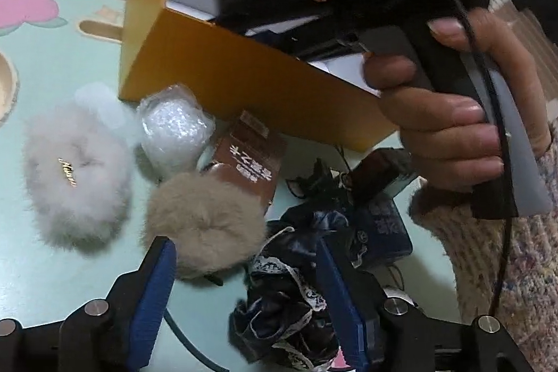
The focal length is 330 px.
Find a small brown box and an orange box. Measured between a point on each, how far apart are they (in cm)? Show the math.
Small brown box: at (248, 155), depth ≈ 17.9 cm
Orange box: at (233, 74), depth ≈ 17.1 cm
Offset in the image plane ≈ 4.4 cm
Depth offset = 17.9 − 17.1 = 0.8 cm
Total distance = √(offset in the image plane² + depth offset²) = √(4.4² + 0.8²) = 4.5 cm
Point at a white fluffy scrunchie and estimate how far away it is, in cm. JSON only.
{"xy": [76, 163], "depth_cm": 11.4}
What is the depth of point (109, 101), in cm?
16.9
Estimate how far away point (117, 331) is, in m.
0.07
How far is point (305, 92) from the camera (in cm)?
19.7
